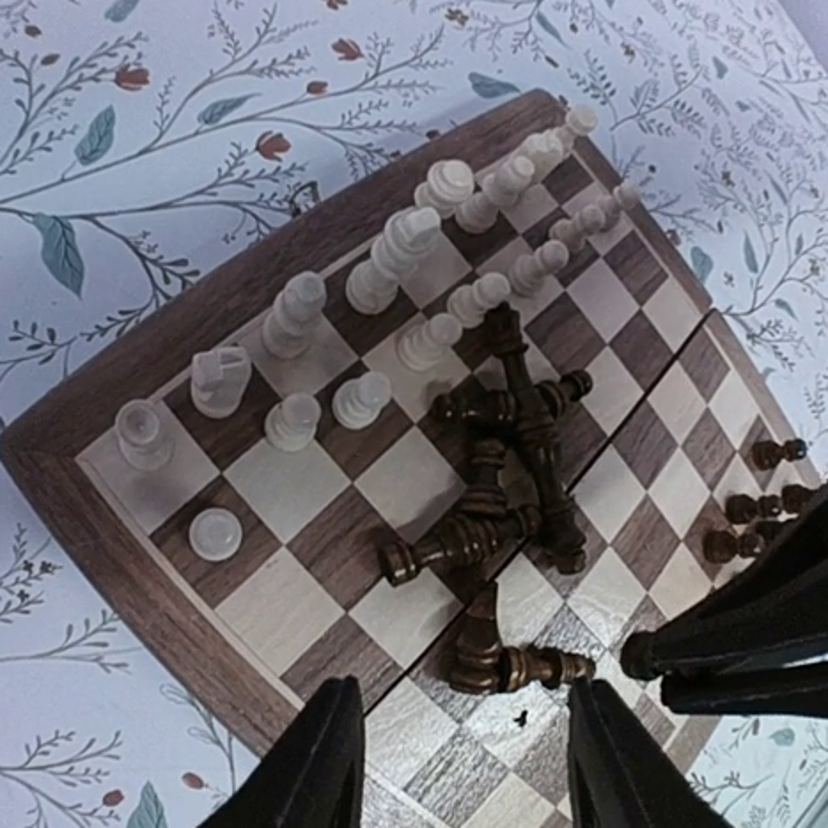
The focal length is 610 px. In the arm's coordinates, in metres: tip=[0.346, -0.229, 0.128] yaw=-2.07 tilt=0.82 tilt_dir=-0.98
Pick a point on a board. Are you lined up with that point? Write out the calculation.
Board: at (250, 628)
Where the gripper would land, going straight down: (329, 634)
Offset right in the picture ≈ -0.025 m
Offset up in the picture ≈ 0.001 m
Picture right, in the arm's axes = (cos(yaw), sin(yaw)) = (cos(-2.07), sin(-2.07)) = (-0.479, -0.878)
Picture up, in the arm's axes = (-sin(yaw), cos(yaw)) = (0.878, -0.479)
Move = offset right × picture right + offset up × picture up = -0.025 × (-0.479, -0.878) + 0.001 × (0.878, -0.479) = (0.013, 0.021) m
Target = tip + move = (0.346, -0.229) + (0.013, 0.021) = (0.359, -0.208) m
Distance to move = √(0.013² + 0.021²) = 0.025 m
Lined up (within 0.02 m)? 0.025 ≥ 0.02, so no
